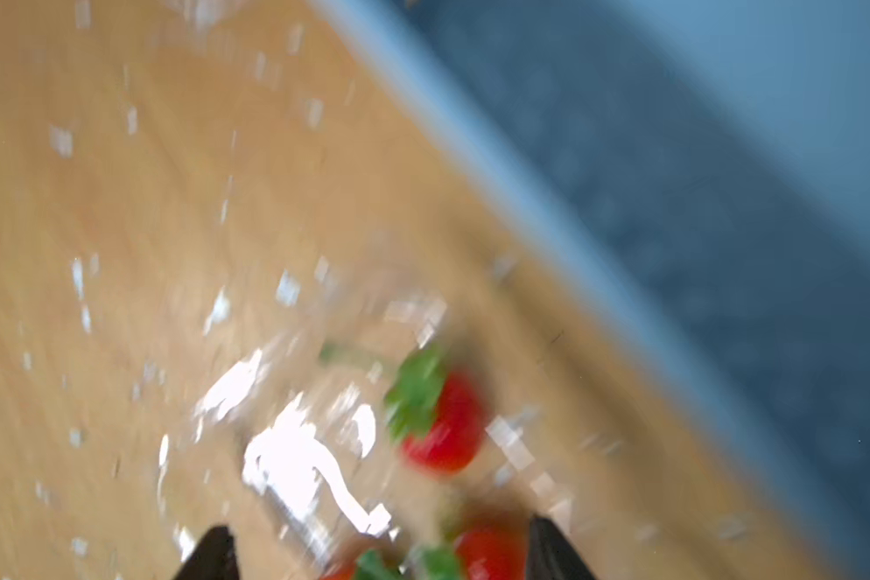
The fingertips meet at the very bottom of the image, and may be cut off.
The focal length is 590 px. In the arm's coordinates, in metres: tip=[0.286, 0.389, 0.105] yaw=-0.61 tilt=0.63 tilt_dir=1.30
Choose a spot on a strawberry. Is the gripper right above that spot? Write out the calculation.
Strawberry: pixel (473, 576)
Where the gripper would land: (422, 442)
Error right in the image ≈ 0.015 m
Error up in the image ≈ -0.032 m
Image right, in the arm's axes = (cos(yaw), sin(yaw)) = (cos(-0.61), sin(-0.61)) = (0.820, -0.573)
Image up, in the arm's axes = (-sin(yaw), cos(yaw)) = (0.573, 0.820)
Move = error right × image right + error up × image up = 0.015 × (0.820, -0.573) + (-0.032) × (0.573, 0.820) = (-0.006, -0.035) m
Target = tip + move = (0.286, 0.389) + (-0.006, -0.035) = (0.280, 0.354) m
Distance to move = √((-0.006)² + (-0.035)²) = 0.036 m
Lined up (within 0.02 m)? 0.036 ≥ 0.02, so no
